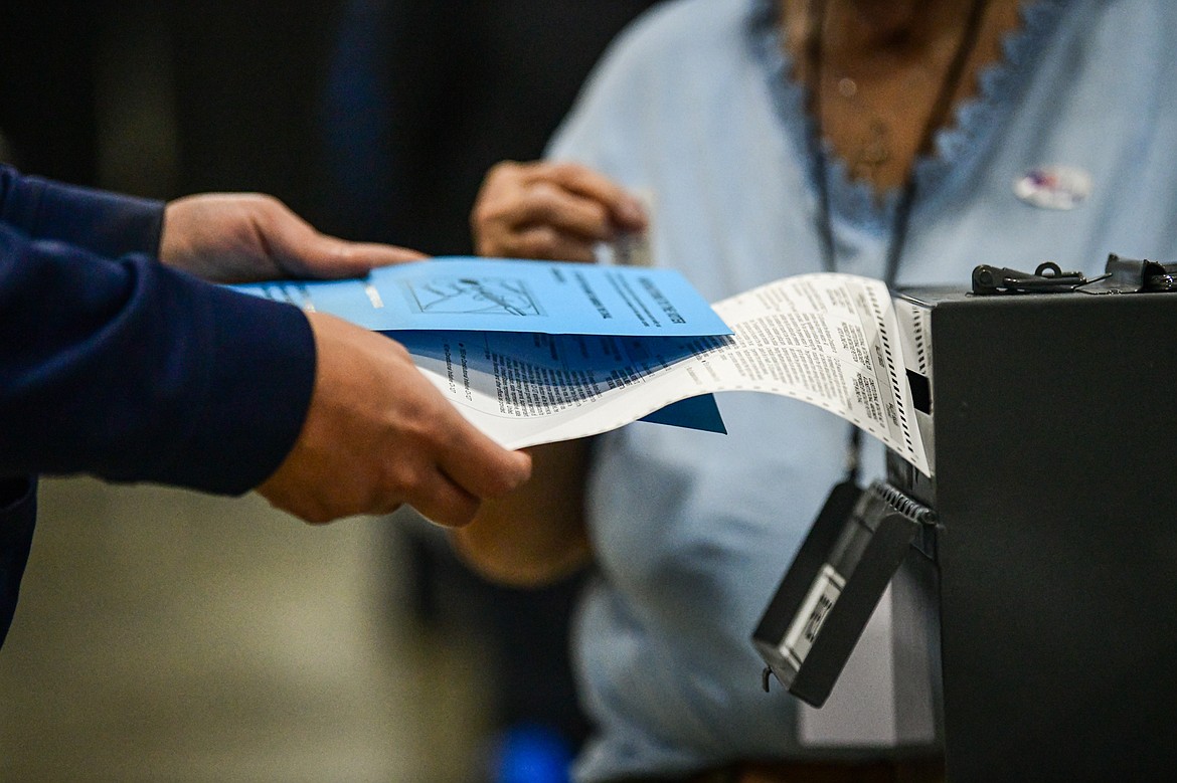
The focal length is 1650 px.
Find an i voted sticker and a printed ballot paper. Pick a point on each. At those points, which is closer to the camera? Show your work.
I voted sticker: pixel (1053, 187), depth ≈ 116.4 cm
Printed ballot paper: pixel (629, 344), depth ≈ 87.9 cm
Compare the depths: 87.9 < 116.4
Closer: printed ballot paper
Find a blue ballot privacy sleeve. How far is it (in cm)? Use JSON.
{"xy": [510, 299], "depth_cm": 90.1}
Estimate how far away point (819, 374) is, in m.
0.824
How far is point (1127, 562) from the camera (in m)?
0.791
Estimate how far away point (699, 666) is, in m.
1.179
